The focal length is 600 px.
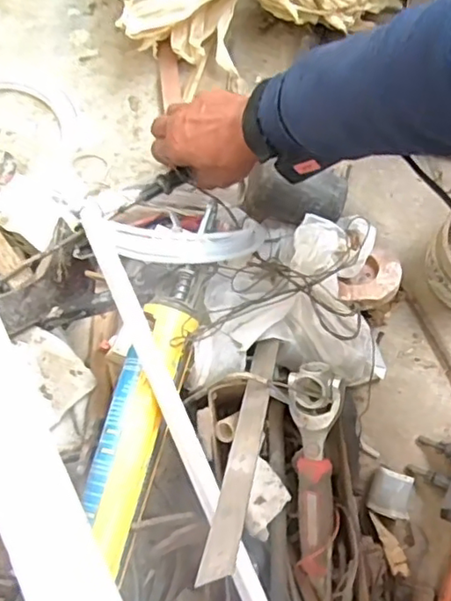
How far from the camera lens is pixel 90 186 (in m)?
0.70

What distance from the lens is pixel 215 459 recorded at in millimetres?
498

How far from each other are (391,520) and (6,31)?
2.409 feet

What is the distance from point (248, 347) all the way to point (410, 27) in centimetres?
29.5

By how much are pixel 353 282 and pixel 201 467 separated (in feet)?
0.83

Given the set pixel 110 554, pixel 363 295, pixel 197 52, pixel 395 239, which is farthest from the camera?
pixel 197 52

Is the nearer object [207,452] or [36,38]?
[207,452]

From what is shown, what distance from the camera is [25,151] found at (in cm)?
73.9

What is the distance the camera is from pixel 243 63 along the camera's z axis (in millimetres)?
755

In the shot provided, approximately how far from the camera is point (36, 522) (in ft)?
1.48

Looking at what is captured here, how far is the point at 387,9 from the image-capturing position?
0.77 metres

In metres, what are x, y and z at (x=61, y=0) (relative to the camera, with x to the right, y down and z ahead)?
(-0.203, -0.382, 0.820)

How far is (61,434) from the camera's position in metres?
0.60

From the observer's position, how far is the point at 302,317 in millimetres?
557

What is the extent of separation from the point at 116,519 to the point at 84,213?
28.9 centimetres

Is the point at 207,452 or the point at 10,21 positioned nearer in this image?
the point at 207,452

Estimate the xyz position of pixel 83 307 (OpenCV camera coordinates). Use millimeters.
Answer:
(-131, 9, 593)

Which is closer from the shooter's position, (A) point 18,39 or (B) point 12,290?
(B) point 12,290

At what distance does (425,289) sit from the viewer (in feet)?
2.12

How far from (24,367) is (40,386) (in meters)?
0.02

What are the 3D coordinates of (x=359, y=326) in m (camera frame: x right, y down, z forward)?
(0.132, 0.026, 0.571)

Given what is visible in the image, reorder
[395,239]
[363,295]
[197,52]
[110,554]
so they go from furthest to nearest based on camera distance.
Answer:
[197,52]
[395,239]
[363,295]
[110,554]

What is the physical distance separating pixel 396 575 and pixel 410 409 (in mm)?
162
